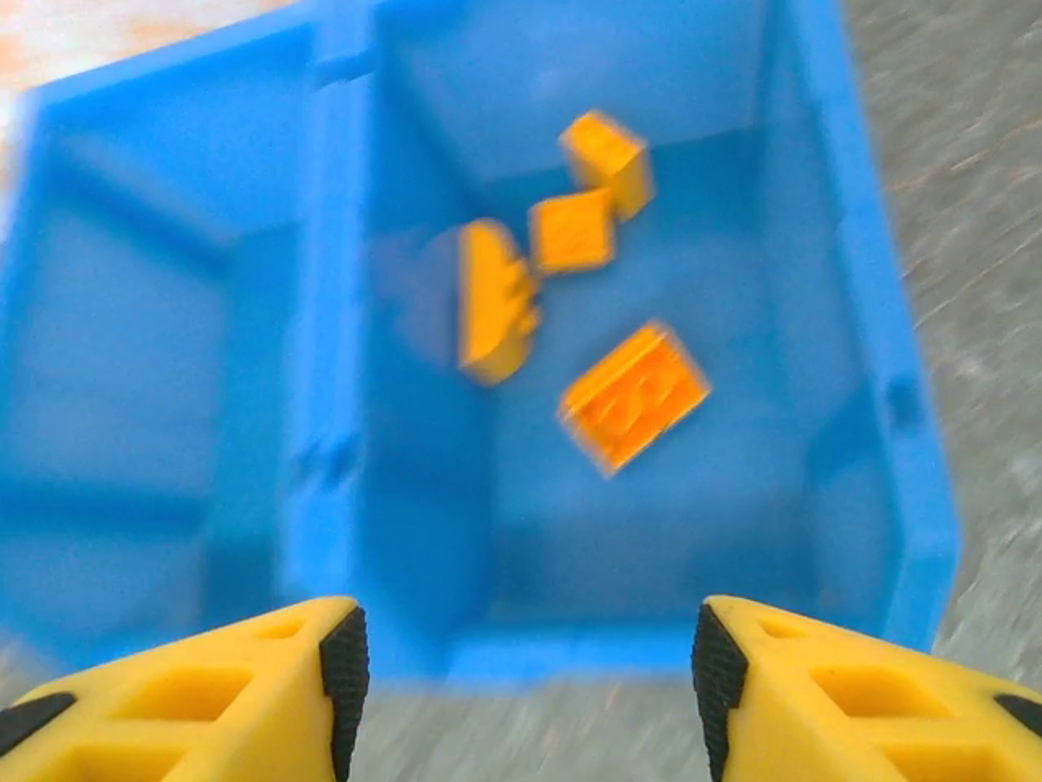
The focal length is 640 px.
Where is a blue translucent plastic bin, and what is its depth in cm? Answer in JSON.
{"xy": [245, 424], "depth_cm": 32.3}
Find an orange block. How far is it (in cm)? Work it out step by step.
Position in the image: (645, 383)
Edges: (579, 440), (685, 354)
Size in pixels = sqrt((685 - 579)^2 + (440 - 354)^2) = 136 px
True size ≈ 5.2 cm
Depth = focal length * true size / size in pixels = 640 * 5.2 / 136 = 24.5 cm
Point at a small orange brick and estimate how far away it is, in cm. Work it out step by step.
Position in the image: (573, 232)
Edges: (532, 235), (613, 228)
Size in pixels = sqrt((613 - 532)^2 + (235 - 228)^2) = 81 px
True size ≈ 3.6 cm
Depth = focal length * true size / size in pixels = 640 * 3.6 / 81 = 28.4 cm
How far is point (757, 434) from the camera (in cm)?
25.0
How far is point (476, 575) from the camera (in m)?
0.244
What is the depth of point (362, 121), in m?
0.207
